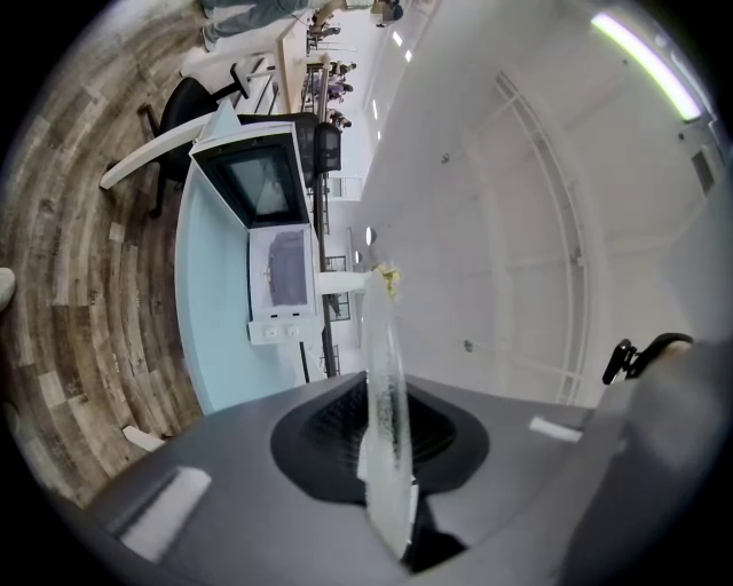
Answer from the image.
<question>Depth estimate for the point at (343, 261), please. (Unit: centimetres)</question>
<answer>about 741.5 cm</answer>
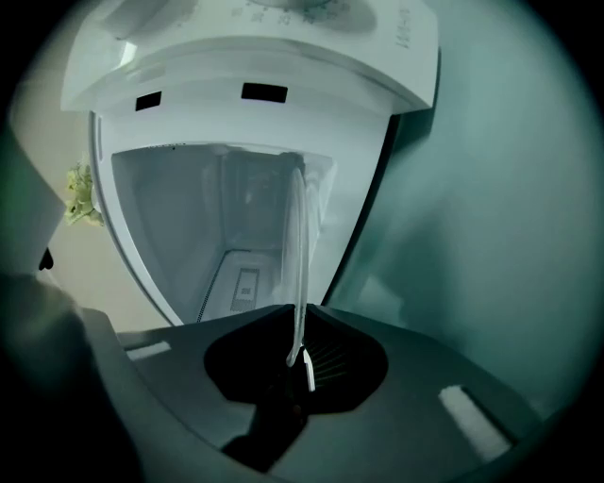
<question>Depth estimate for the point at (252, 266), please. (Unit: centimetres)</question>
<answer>about 39.0 cm</answer>
